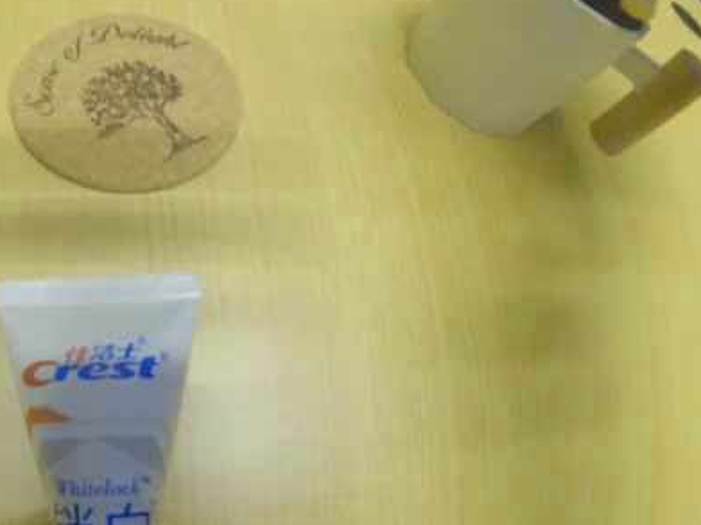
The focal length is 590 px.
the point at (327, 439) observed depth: 21.7 cm
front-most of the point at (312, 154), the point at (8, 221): The point at (8, 221)
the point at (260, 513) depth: 19.6 cm
